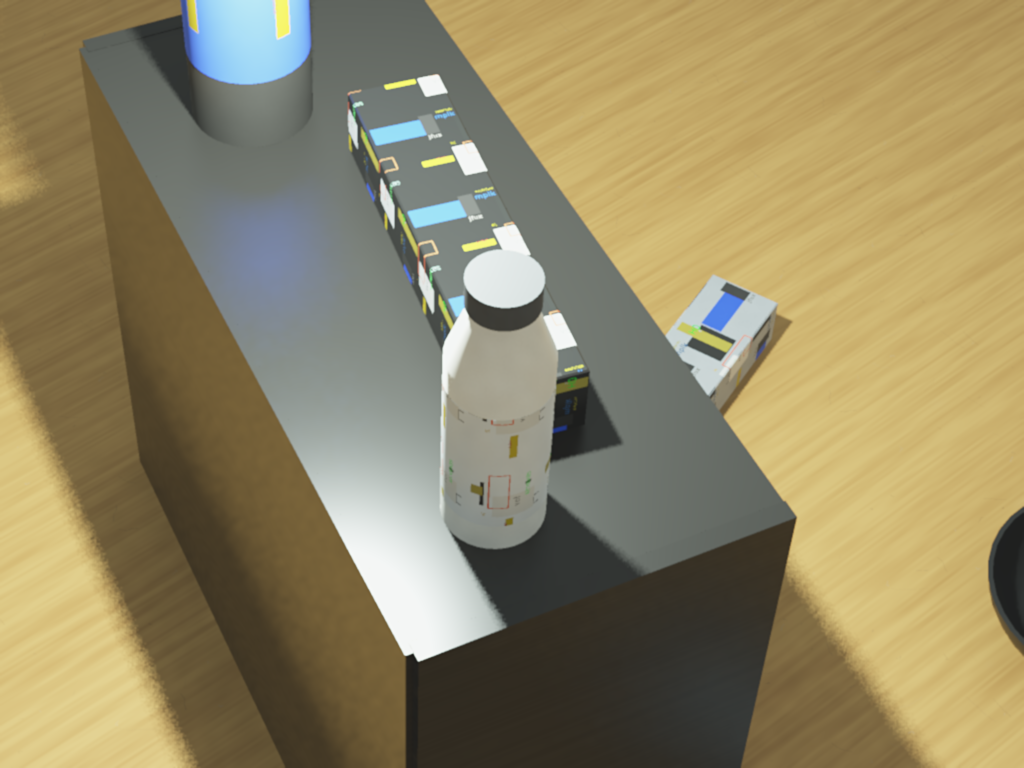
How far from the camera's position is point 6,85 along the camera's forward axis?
5.076 feet

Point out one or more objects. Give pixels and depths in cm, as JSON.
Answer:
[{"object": "bottle", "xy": [498, 404], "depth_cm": 80.2}]

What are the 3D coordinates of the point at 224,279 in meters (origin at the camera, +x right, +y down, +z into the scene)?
(-0.132, -0.048, 0.966)

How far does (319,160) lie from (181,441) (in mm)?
212

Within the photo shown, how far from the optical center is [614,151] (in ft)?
5.002

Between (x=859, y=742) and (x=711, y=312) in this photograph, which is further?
(x=711, y=312)

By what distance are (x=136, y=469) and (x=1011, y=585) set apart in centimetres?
53.9

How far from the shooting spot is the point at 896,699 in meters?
1.220

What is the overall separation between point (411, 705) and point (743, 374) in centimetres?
56.8

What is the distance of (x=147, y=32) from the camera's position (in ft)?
3.545

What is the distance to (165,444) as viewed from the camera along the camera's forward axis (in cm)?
120.7

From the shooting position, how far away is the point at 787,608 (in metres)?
1.260

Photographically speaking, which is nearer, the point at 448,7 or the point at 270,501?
the point at 270,501

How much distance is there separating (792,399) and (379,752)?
523mm

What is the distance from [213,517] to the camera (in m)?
1.137

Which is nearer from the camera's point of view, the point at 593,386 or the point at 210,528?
the point at 593,386

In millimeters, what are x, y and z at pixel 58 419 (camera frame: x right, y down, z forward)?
(-288, 23, 1337)

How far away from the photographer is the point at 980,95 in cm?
158.1
